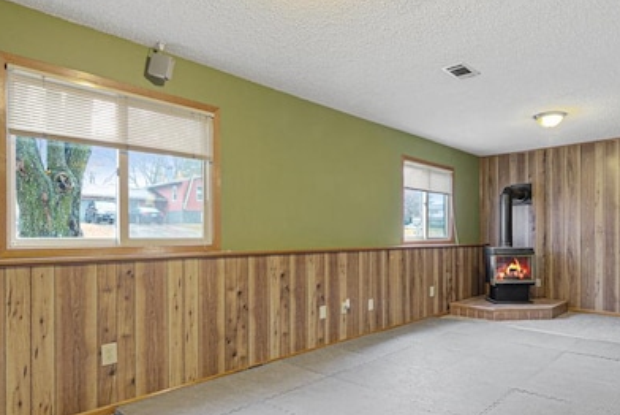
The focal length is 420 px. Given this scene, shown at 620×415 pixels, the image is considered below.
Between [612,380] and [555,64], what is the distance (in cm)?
248

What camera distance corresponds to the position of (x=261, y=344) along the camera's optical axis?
3709 mm

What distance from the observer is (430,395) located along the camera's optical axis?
276 centimetres

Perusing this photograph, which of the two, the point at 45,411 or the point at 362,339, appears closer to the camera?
the point at 45,411

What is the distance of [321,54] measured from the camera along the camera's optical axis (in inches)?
127

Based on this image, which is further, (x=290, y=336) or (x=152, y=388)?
(x=290, y=336)

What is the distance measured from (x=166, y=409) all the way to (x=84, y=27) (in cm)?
249

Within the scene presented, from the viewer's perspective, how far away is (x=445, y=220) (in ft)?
20.1

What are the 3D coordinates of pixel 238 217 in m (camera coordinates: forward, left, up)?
(3.69, 0.56, -0.10)

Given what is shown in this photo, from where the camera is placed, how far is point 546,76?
331 cm

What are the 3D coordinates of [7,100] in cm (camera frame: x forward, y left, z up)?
(277, 166, 59)

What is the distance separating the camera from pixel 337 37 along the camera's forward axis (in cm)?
293

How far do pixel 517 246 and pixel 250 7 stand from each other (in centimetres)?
538

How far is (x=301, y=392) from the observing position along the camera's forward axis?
2981 mm

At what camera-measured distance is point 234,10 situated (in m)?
2.69

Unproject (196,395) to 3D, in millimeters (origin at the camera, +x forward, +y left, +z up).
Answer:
(3043, 754, -1315)

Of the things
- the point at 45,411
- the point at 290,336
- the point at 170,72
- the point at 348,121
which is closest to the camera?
the point at 45,411

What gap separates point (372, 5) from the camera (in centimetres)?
248

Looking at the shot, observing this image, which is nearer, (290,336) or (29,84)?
(29,84)

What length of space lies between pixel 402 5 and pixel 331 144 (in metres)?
2.15

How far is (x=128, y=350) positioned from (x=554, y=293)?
5590 millimetres

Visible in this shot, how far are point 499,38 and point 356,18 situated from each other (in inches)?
38.9

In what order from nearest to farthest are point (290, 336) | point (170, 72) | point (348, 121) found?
point (170, 72) → point (290, 336) → point (348, 121)
